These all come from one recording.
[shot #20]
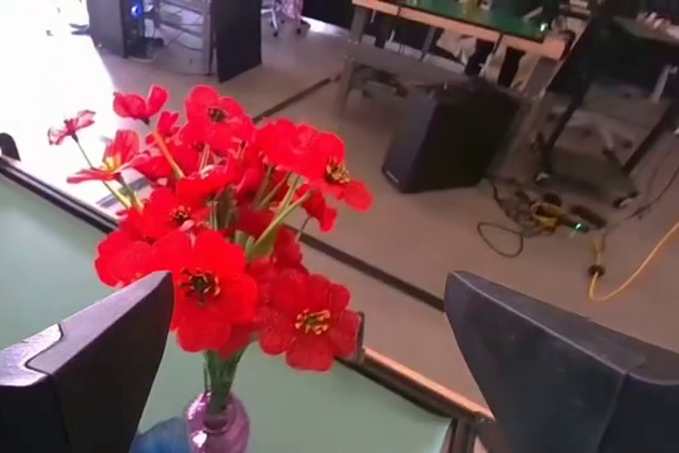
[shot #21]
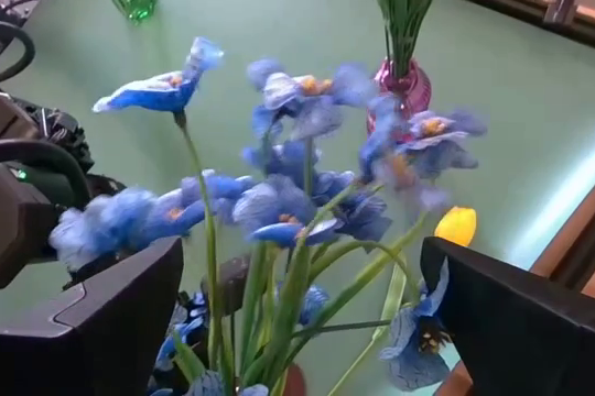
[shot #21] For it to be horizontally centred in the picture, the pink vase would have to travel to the left.
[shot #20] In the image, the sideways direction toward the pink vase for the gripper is left.
